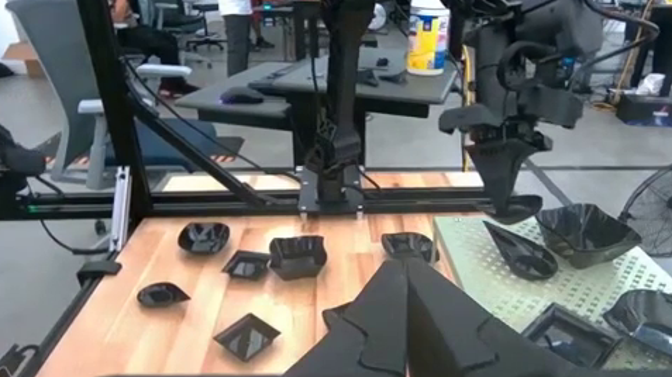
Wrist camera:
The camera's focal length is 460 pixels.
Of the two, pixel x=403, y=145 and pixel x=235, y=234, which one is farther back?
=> Pixel x=403, y=145
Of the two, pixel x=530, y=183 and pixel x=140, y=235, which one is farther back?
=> Pixel x=530, y=183
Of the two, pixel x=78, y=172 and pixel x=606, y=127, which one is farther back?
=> Pixel x=606, y=127
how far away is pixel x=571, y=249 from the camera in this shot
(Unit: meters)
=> 0.48 m
